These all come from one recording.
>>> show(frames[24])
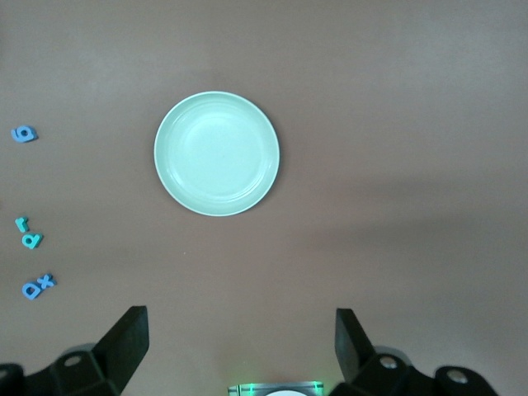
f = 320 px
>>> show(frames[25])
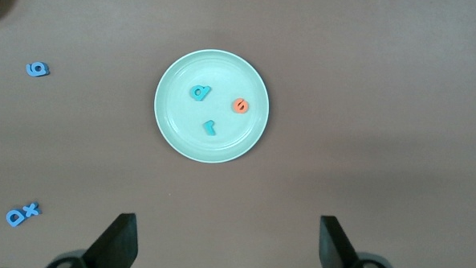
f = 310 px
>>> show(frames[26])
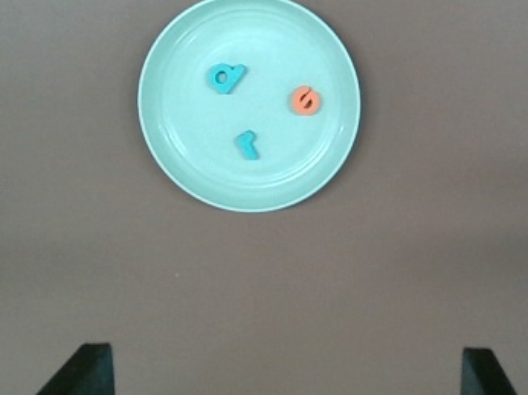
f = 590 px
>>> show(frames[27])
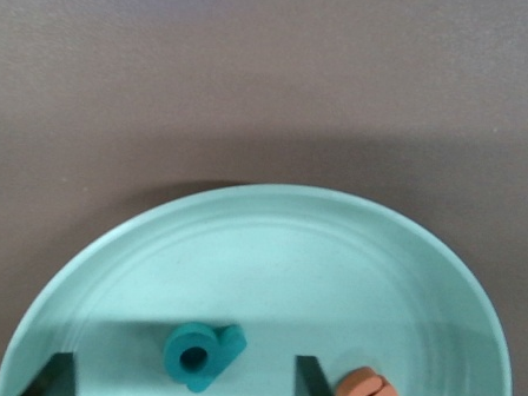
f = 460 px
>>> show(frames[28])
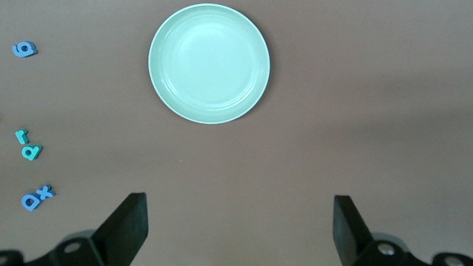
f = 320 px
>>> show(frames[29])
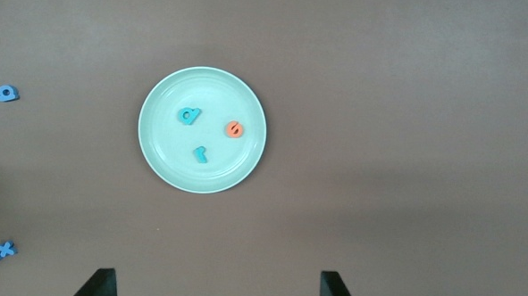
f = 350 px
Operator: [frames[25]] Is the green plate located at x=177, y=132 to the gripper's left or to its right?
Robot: Left.
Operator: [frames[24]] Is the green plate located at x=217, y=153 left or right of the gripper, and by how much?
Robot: Left by 2.6 inches.
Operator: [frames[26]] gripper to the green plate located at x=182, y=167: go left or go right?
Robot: Left.
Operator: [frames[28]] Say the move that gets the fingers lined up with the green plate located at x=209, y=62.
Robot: Left by 3.1 inches and up by 2.2 inches.
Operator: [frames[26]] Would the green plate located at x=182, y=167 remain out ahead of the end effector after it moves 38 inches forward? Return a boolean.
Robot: False
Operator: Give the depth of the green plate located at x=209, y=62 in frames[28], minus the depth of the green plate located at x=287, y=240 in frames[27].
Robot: 14.4 inches.
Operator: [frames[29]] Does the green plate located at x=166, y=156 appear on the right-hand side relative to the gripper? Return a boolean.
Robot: False
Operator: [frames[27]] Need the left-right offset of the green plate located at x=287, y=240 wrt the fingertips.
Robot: Right by 1.4 inches.
